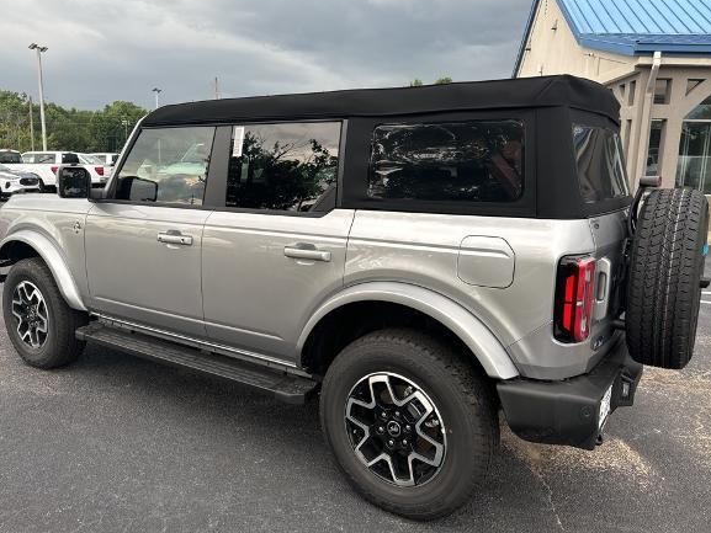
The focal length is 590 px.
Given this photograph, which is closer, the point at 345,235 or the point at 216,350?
the point at 345,235

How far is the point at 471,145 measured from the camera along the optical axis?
100 inches

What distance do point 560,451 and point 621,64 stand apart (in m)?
11.0

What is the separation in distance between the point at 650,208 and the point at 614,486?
4.76 ft

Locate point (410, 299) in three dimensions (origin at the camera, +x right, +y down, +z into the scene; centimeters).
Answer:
(24, 14, 256)

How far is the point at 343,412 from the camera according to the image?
2832mm

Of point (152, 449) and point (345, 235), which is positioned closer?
point (345, 235)

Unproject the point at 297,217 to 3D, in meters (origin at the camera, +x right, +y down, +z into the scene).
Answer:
(-0.30, -0.25, 2.99)

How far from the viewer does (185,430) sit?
3570mm

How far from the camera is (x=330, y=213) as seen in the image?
2888mm

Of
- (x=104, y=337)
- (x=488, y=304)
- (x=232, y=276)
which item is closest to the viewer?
(x=488, y=304)

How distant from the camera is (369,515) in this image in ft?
9.11

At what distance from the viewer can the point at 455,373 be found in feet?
8.28

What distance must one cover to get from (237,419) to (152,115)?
2.02 metres

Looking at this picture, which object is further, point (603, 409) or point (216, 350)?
point (216, 350)

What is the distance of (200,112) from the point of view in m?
3.48

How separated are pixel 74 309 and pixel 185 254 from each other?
4.75 ft

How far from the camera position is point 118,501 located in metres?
2.83

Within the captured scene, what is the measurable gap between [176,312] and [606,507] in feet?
8.33

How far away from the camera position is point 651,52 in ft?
36.2

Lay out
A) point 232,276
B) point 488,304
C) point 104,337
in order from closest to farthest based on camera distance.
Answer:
point 488,304 → point 232,276 → point 104,337

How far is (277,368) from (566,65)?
622 inches

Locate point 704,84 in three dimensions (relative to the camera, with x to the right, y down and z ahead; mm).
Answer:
(6756, -3535, 11326)
